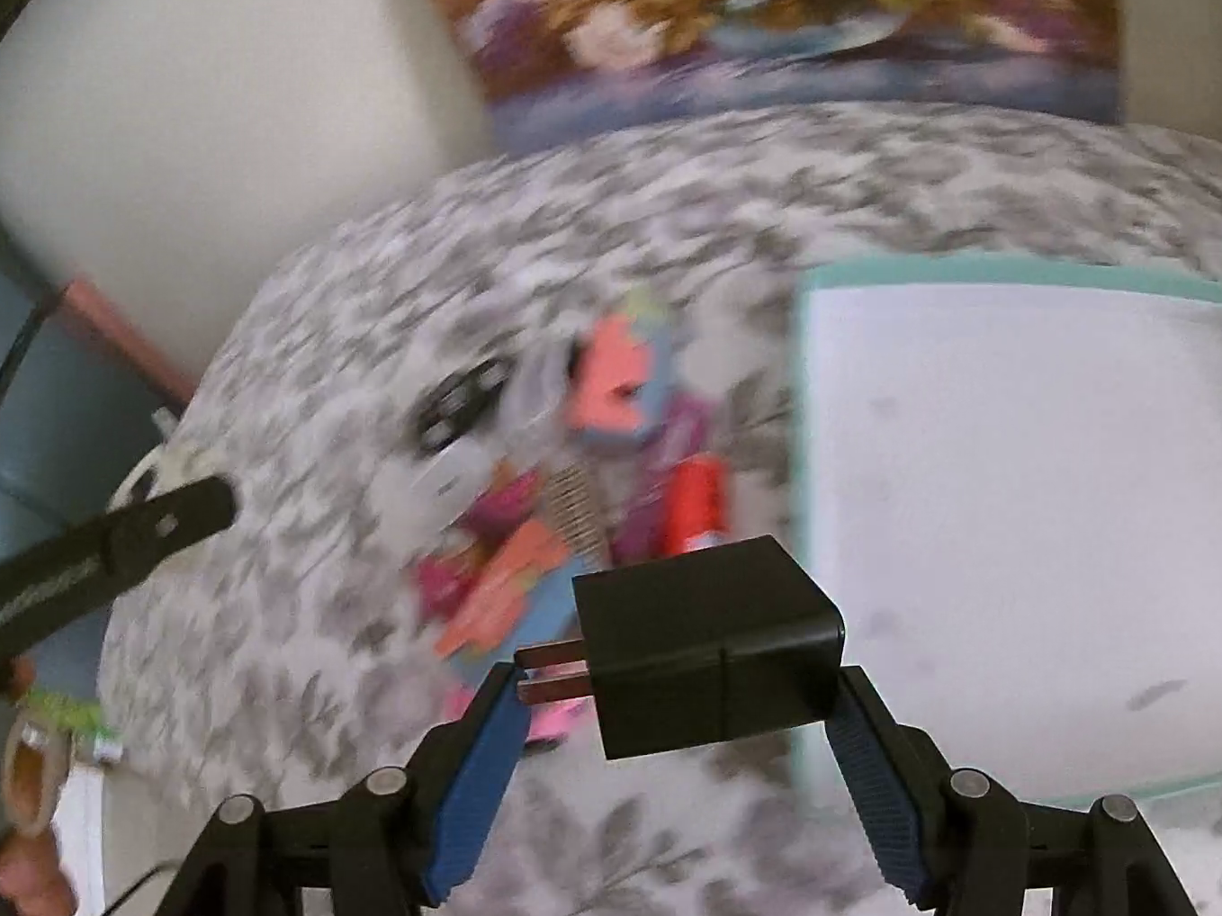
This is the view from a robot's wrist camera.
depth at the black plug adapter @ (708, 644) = 9.9 centimetres
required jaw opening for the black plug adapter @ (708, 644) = 4.9 centimetres
